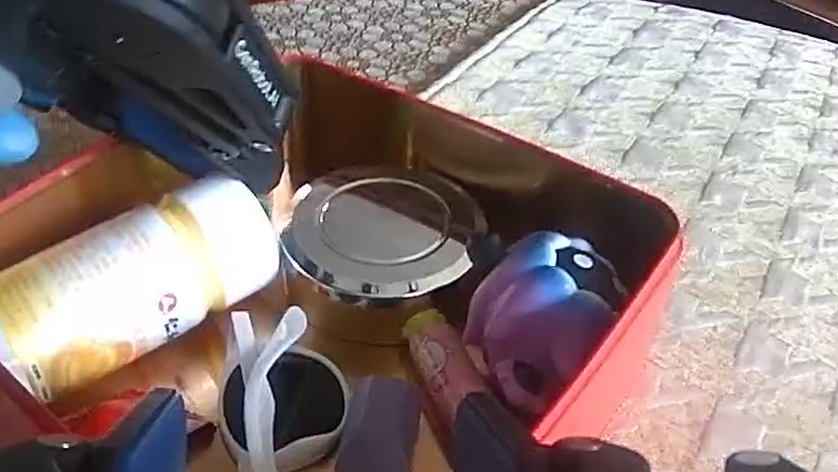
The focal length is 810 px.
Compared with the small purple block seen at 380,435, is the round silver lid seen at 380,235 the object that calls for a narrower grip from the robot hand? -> no
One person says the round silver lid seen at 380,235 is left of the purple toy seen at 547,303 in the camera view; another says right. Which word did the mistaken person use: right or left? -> right
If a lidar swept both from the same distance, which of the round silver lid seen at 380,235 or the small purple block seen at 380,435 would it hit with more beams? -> the round silver lid
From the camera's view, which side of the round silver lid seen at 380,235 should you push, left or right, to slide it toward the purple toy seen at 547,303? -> left
